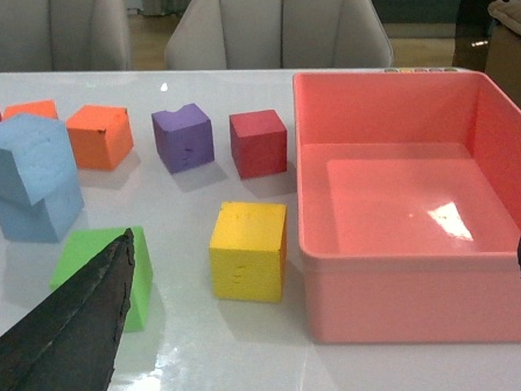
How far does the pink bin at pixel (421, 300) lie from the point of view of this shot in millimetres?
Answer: 336mm.
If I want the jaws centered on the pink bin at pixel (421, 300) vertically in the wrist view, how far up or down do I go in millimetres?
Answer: 202mm down.
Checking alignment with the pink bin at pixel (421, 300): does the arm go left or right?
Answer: Right.
